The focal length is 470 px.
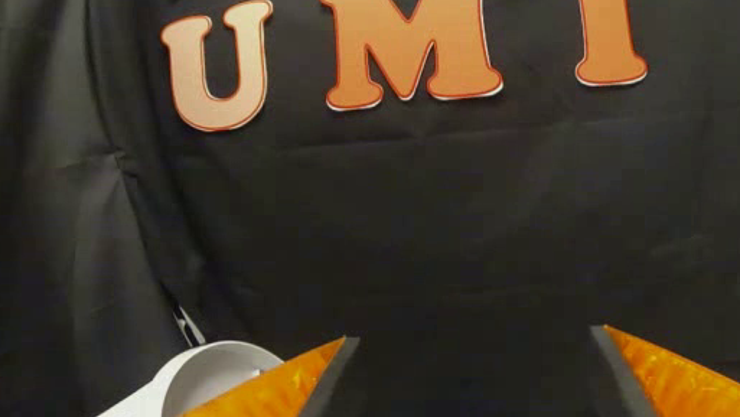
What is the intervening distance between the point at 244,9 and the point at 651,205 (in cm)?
116.9

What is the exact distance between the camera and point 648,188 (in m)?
0.96

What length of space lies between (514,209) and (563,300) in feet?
0.94

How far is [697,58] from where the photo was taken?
0.89 meters

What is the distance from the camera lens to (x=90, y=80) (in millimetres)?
1138

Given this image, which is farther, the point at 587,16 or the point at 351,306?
the point at 351,306

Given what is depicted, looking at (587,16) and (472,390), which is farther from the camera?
(472,390)

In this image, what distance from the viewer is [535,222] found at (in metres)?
1.02

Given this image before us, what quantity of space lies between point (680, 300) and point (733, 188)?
1.150 ft

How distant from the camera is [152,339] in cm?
113.0

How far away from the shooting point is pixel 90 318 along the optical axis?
100.4cm

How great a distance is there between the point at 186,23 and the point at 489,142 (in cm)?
90.4

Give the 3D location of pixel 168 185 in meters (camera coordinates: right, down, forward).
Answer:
(-0.577, -0.057, 1.258)

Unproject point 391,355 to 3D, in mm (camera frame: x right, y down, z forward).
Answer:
(41, 447, 1200)

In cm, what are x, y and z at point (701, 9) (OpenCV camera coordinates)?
(81.9, -56.9, 87.2)

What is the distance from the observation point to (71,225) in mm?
1028

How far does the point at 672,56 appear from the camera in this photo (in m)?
0.91

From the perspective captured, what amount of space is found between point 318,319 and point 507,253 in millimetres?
533

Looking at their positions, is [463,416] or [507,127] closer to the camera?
[507,127]

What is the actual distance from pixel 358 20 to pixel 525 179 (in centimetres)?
58.7

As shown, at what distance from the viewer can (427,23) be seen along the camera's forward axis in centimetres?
102.0
